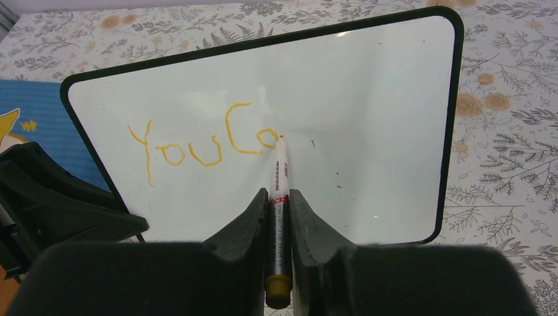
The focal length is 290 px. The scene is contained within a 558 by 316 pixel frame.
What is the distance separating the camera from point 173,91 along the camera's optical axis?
220mm

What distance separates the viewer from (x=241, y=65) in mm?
210

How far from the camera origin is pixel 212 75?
21.4 centimetres

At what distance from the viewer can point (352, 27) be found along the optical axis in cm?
19.6

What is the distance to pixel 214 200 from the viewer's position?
0.27m

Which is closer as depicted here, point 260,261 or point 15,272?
point 260,261

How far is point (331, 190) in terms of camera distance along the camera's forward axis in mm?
261

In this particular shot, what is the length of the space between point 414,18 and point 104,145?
0.857 feet

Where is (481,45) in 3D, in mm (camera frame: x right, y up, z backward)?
(293, 170, -413)

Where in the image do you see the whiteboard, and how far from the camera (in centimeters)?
(375, 125), 22.6 centimeters

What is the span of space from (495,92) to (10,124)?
73.6 cm

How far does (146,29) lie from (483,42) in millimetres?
574

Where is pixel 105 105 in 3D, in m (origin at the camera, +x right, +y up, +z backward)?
(-0.141, 0.045, -0.226)

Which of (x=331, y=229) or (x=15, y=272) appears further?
(x=15, y=272)

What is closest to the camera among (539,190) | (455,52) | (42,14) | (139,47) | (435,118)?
(455,52)

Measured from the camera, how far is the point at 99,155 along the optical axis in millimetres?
248

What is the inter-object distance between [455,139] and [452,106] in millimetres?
166

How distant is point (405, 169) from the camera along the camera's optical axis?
9.65 inches
